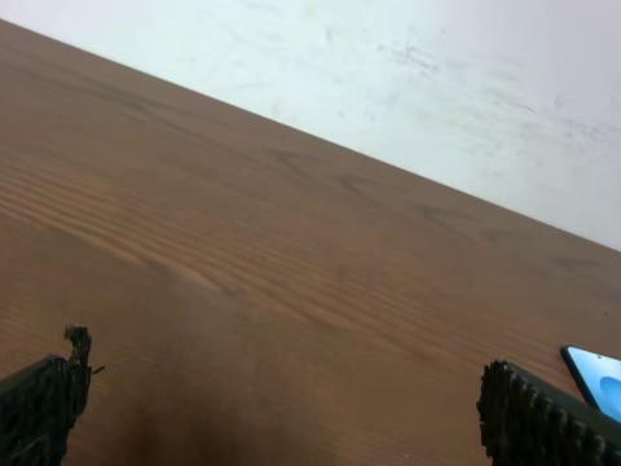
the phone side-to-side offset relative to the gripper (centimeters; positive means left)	-28.8
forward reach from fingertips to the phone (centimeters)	19.4
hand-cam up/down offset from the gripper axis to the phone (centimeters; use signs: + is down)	+20.9
